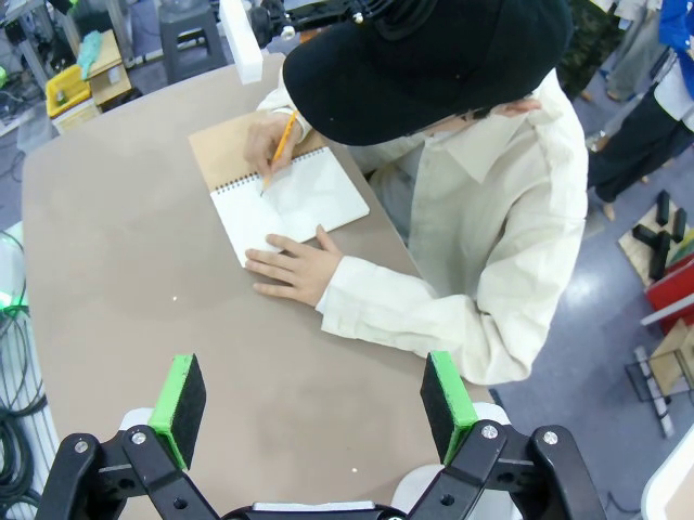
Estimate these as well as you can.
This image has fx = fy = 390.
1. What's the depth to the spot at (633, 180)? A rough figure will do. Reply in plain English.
The camera is separated from the spot at (633, 180) by 1.4 m.
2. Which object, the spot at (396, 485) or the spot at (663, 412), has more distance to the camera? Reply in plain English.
Between the spot at (396, 485) and the spot at (663, 412), the one lying at greater depth is the spot at (663, 412).
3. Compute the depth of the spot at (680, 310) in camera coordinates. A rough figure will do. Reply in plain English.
From the lens, the spot at (680, 310) is about 1.4 m away.
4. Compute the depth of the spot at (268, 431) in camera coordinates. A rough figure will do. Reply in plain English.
Seen from the camera, the spot at (268, 431) lies at a depth of 0.5 m.
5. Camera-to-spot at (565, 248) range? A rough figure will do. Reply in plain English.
Relative to the camera, the spot at (565, 248) sits at a depth of 0.4 m.
